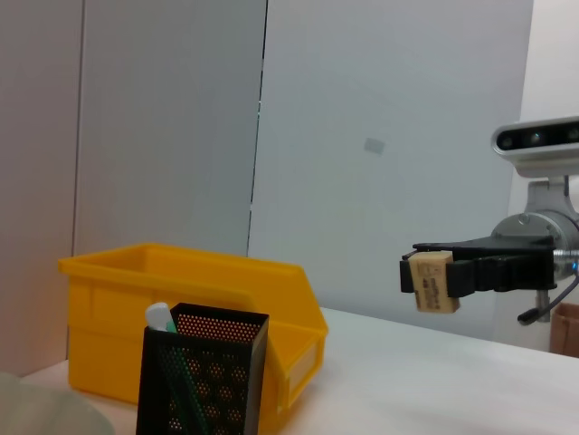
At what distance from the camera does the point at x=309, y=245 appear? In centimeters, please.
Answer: 91.2 cm
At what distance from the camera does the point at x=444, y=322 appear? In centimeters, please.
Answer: 84.3 cm
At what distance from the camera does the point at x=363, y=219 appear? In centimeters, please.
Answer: 88.0 cm
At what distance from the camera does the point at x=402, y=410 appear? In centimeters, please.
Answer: 53.2 cm
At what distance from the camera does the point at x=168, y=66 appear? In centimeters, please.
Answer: 68.4 cm
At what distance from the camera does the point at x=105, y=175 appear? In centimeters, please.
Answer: 60.1 cm
